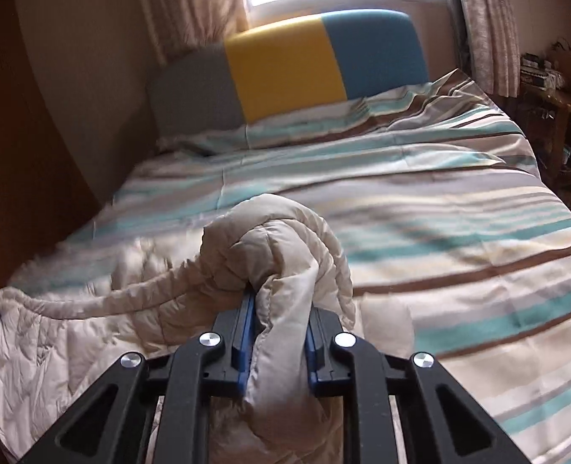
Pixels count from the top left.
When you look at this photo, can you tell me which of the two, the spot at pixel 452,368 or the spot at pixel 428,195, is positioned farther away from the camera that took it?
spot at pixel 428,195

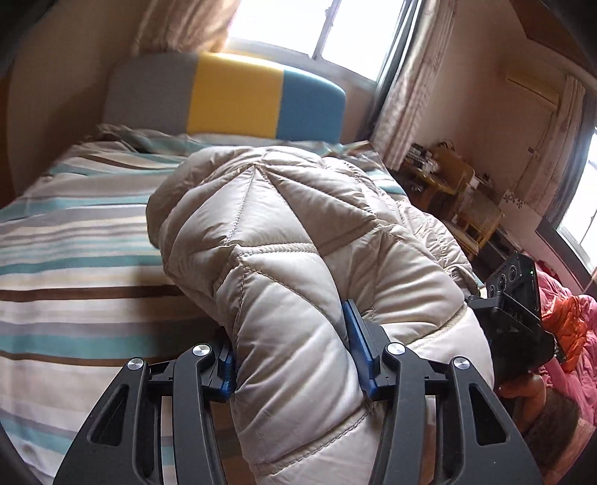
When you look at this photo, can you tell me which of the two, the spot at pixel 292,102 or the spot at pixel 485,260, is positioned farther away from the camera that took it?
spot at pixel 485,260

